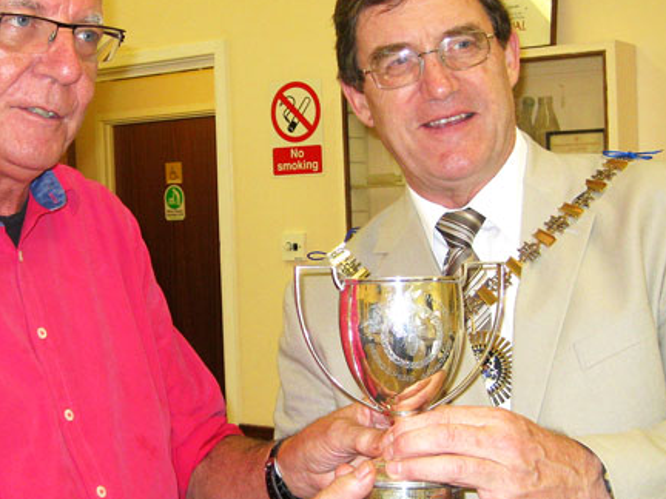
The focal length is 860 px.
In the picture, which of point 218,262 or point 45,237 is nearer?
point 45,237

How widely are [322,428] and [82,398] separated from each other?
407mm

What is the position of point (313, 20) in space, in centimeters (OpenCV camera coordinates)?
(-9, -105, 395)

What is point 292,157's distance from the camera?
407 centimetres

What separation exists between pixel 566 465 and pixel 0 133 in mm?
1000

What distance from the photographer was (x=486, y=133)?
4.91ft

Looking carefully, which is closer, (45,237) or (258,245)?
(45,237)

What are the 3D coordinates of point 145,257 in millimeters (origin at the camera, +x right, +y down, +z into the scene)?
(-387, 18, 1764)

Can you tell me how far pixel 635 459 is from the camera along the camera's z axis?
3.87ft

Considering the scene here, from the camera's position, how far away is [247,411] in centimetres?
422

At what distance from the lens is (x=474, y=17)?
1.51m

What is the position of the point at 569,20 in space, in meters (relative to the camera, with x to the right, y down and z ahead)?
(0.92, -0.89, 3.39)

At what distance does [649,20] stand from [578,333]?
7.50ft

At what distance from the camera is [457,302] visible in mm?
1241

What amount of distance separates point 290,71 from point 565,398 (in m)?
2.95

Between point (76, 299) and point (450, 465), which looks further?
point (76, 299)

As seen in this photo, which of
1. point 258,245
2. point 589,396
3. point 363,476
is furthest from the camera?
point 258,245

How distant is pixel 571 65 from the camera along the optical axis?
10.6 ft

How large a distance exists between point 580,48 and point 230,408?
2.34 meters

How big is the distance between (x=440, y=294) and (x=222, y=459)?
65cm

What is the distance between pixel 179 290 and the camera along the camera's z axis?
5.84 meters

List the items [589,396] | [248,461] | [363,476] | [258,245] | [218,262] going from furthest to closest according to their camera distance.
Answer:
[218,262] > [258,245] > [248,461] > [589,396] > [363,476]

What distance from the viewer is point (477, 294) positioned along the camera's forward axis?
1.45 metres
